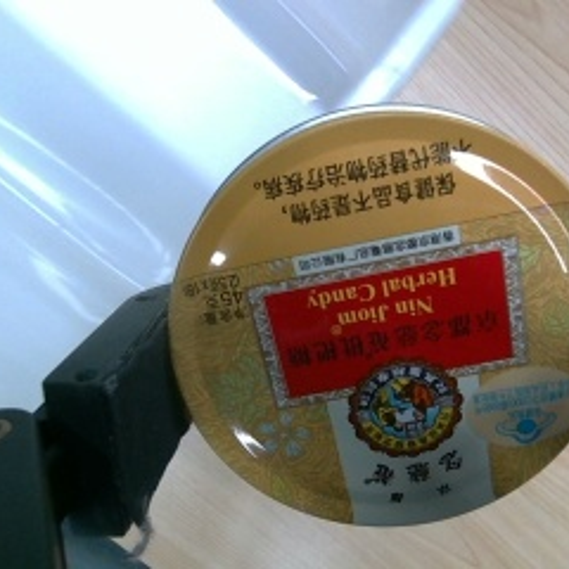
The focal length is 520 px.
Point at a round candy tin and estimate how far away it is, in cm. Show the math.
Pixel: (392, 318)
Endpoints: (297, 509), (488, 128)
Span in the image = √((488 − 297)² + (509 − 128)²) = 426 px
Actual span ≈ 6.6 cm
Distance from the camera = focal length × actual span / span in the image = 520 × 6.6 / 426 = 8.1 cm
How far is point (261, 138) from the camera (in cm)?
24.5
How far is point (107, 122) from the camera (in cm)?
23.8
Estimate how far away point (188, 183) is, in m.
0.246
